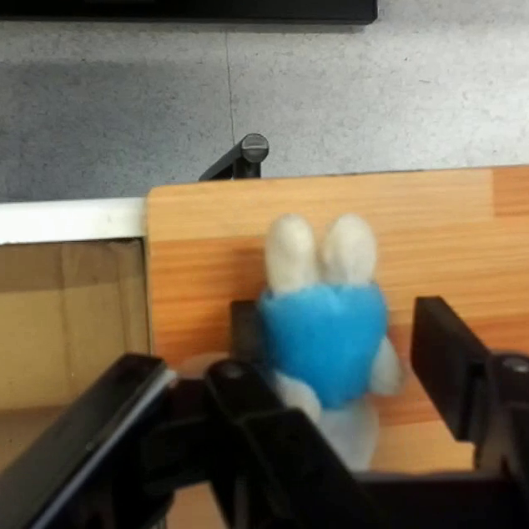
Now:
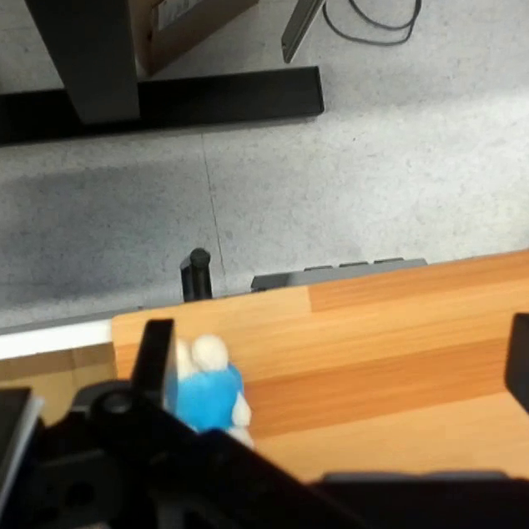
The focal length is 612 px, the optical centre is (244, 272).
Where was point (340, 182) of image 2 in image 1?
[384, 109]
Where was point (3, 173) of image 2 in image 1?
out of view
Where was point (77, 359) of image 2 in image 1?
[68, 272]
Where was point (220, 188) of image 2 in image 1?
[243, 101]
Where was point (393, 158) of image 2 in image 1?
[449, 87]
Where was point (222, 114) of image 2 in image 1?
[254, 9]
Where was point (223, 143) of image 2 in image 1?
[251, 46]
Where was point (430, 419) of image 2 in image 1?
out of view
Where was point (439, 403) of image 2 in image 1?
out of view
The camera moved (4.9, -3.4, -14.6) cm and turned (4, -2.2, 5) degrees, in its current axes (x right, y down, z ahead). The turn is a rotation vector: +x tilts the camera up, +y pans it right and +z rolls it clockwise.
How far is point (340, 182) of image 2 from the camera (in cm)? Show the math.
Same point in image 1: (384, 109)
Lens distortion: small
Corrected for the turn = (384, 109) rotated by (-4, 2.2, -5) degrees = (394, 140)
Parallax in x = 394 − 340 = 54 px
Pixels from centre = 394 − 244 = 150 px
Depth = (focal length × move right − pixels from centre × move ahead) / parallax = (612 × 4.9 − 150 × (-14.6)) / 54 = (2998.8 − (-2190)) / 54 = 5188.8 / 54 = 96.1 cm
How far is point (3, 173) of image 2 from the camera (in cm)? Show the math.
Same point in image 1: out of view, so can't triangulate
Depth by eye ≈ 89.2 cm
